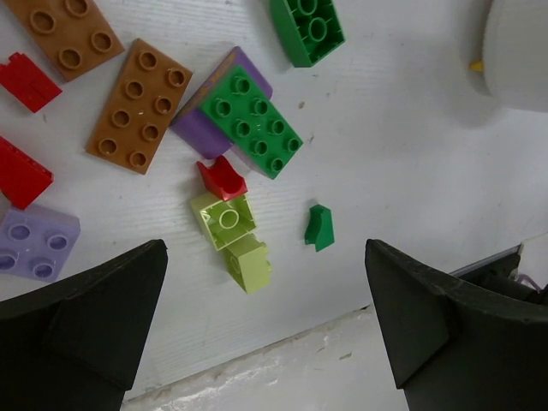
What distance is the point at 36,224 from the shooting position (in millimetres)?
157

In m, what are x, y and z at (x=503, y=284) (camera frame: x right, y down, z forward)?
(0.316, 0.103, 0.460)

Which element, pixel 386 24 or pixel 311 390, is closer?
pixel 386 24

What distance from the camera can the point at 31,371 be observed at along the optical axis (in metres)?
0.070

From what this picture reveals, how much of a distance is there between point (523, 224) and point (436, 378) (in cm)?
56.0

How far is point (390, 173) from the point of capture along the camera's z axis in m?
0.312

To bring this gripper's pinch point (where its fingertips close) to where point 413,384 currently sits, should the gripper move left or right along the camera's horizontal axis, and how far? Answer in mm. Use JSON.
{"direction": "right", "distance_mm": 47}

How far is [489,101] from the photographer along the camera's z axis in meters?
0.359

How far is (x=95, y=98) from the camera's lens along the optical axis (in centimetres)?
17.0

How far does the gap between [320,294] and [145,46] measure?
244 mm

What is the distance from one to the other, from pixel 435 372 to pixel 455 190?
0.346 metres

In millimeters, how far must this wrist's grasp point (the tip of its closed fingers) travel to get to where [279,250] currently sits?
122

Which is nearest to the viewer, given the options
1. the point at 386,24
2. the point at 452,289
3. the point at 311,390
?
the point at 452,289

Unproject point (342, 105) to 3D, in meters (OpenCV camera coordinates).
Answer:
(0.051, -0.080, 0.256)

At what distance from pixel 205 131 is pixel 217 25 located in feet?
0.202

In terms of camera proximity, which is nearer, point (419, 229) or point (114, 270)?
point (114, 270)

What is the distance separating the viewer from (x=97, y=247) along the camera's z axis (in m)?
0.194

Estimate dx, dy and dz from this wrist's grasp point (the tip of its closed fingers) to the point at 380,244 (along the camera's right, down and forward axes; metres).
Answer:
(0.047, -0.003, -0.017)

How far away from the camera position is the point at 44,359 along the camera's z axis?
0.074 meters

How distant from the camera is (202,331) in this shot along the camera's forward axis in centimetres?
25.5

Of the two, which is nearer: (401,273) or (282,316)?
(401,273)

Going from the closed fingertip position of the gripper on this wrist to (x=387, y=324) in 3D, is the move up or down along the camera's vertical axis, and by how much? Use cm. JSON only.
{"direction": "down", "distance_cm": 2.6}

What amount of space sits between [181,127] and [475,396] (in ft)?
0.574

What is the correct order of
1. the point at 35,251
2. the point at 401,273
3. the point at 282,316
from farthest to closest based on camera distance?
the point at 282,316, the point at 35,251, the point at 401,273

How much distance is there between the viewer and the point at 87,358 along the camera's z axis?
0.090 meters

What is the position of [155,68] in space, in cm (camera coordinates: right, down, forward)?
(-6.2, -7.3, 17.1)

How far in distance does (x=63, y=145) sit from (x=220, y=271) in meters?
0.129
